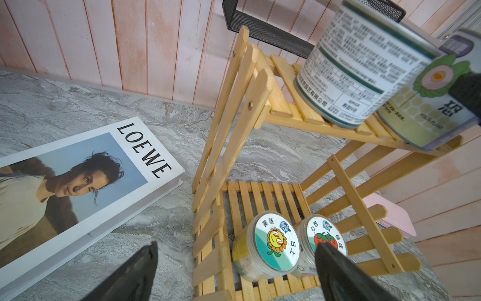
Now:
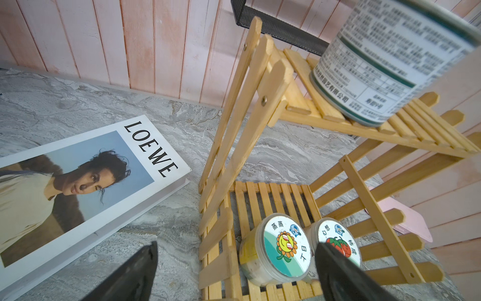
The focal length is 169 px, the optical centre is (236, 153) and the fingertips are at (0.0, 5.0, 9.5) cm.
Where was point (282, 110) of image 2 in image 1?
[267, 114]
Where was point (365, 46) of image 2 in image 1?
[340, 57]
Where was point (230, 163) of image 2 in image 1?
[221, 163]
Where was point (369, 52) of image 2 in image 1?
[343, 61]
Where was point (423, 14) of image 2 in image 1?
[385, 30]
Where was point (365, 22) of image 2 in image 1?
[339, 35]
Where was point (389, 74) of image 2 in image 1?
[361, 82]
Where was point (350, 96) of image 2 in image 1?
[328, 101]
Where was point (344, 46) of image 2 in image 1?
[322, 56]
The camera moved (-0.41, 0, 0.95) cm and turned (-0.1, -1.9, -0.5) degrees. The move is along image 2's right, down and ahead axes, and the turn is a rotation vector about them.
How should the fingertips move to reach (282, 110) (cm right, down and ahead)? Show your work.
In image 1: (267, 114)
Lens distortion: small
Without the rotation = (267, 114) rotated by (0.1, 1.9, 0.5) degrees = (273, 114)
Disparity in x = 273 − 282 = -9 px, too small to triangulate
Estimated depth ≈ 10.9 cm
Right of the camera ≈ 3.0 cm
Down from the camera ≈ -2.6 cm
From the fingertips = (right, down, depth) − fingertips = (3.0, -2.6, 10.9) − (0.0, 5.0, 9.5) = (3.0, -7.6, 1.4) cm
Between the fingers? no
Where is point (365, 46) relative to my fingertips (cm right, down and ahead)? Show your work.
In image 1: (340, 57)
Lens distortion: small
Without the rotation = (340, 57) rotated by (0.1, 1.9, 0.5) degrees = (349, 55)
Disparity in x = 349 − 365 = -16 px
Pixels from centre = 349 − 236 = 113 px
Depth = (focal length × move right − pixels from centre × move ahead) ÷ disparity = (169 × (-0.41) − 113 × 0.95) ÷ (-16) = (-69.29 − 107.35) ÷ (-16) = -176.64 ÷ (-16) = 11.0 cm
Right of the camera ≈ 8.5 cm
Down from the camera ≈ -6.5 cm
From the fingertips = (right, down, depth) − fingertips = (8.5, -6.5, 11.0) − (0.0, 5.0, 9.5) = (8.5, -11.5, 1.5) cm
Between the fingers? no
